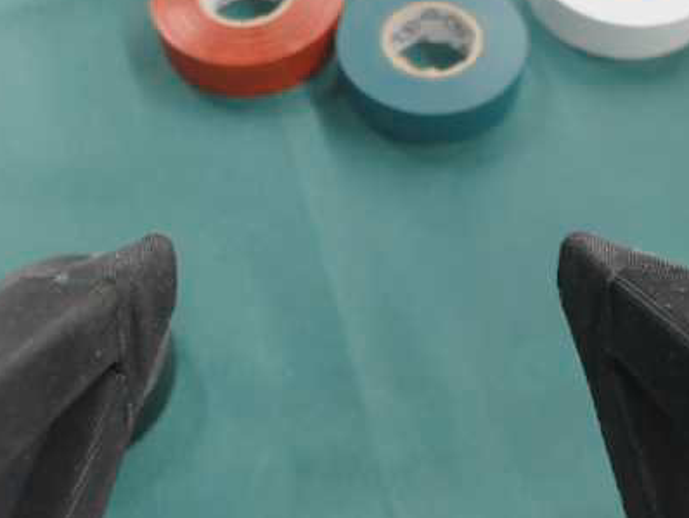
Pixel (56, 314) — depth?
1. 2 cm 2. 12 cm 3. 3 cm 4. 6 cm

2. 12 cm

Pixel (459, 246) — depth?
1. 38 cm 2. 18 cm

1. 38 cm

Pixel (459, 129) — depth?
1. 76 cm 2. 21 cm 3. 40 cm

3. 40 cm

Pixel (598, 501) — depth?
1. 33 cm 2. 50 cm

1. 33 cm

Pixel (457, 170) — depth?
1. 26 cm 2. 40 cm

2. 40 cm

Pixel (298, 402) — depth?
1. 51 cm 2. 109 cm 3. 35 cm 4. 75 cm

3. 35 cm

